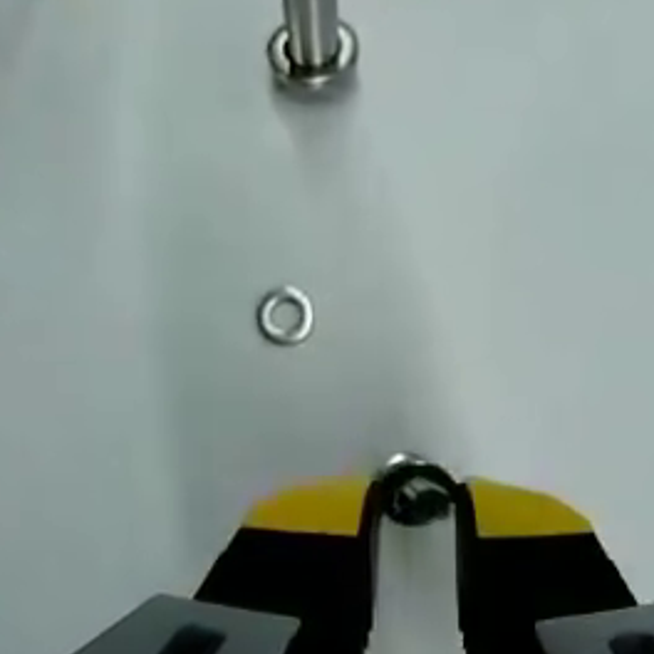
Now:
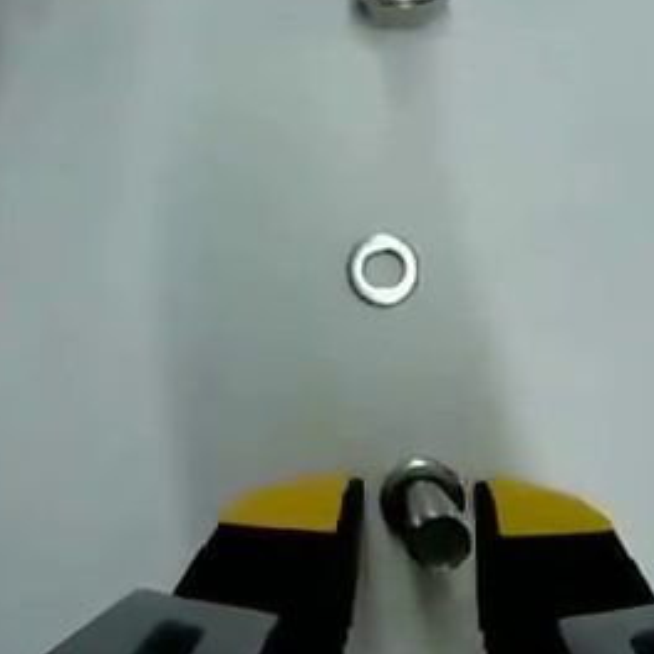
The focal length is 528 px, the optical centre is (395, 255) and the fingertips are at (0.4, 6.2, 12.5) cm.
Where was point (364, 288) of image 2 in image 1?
[272, 331]
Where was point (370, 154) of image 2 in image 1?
[285, 217]
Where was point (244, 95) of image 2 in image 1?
[180, 161]
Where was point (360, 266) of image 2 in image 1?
[268, 313]
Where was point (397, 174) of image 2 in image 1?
[310, 232]
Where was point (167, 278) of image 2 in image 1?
[121, 317]
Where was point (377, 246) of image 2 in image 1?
[282, 297]
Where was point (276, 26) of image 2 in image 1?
[208, 96]
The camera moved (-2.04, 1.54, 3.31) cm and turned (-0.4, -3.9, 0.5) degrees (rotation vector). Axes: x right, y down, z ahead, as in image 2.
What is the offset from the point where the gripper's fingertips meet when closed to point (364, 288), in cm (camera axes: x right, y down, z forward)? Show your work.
Match in image 1: (272, 331)
Lens distortion: small
Corrected for the turn = (272, 331) rotated by (0.4, 3.9, -0.5) degrees = (310, 327)
Disparity in x = 310 - 364 = -54 px
Pixels from centre = 310 - 395 = -85 px
Depth = (focal length * move right - pixels from centre * move ahead) / disparity = (528 * (-2.04) - (-85) * 3.31) / (-54) = (-1077.12 - (-281.35)) / (-54) = -795.77 / (-54) = 14.7 cm
Right of the camera = (x - centre x) * depth / focal length = (364 - 395) * 14.7 / 528 = -0.9 cm
Down from the camera = (y - centre y) * depth / focal length = (288 - 255) * 14.7 / 528 = 0.9 cm
From the fingertips = (right, down, depth) - fingertips = (-0.9, 0.9, 14.7) - (0.4, 6.2, 12.5) = (-1.3, -5.3, 2.2) cm
Is that point where the fingertips would close? no
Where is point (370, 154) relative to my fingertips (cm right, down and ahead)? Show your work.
Match in image 1: (285, 217)
Lens distortion: small
Corrected for the turn = (285, 217) rotated by (0.4, 3.9, -0.5) degrees = (322, 215)
Disparity in y = 215 - 154 = 61 px
Pixels from centre = 215 - 255 = -40 px
Depth = (focal length * move down - pixels from centre * move ahead) / disparity = (528 * 1.54 - (-40) * 3.31) / 61 = (813.12 - (-132.4)) / 61 = 945.52 / 61 = 15.5 cm
Right of the camera = (x - centre x) * depth / focal length = (370 - 395) * 15.5 / 528 = -0.7 cm
Down from the camera = (y - centre y) * depth / focal length = (154 - 255) * 15.5 / 528 = -3.0 cm
From the fingertips = (right, down, depth) - fingertips = (-0.7, -3.0, 15.5) - (0.4, 6.2, 12.5) = (-1.1, -9.2, 3.0) cm
Is that point where the fingertips would close? no
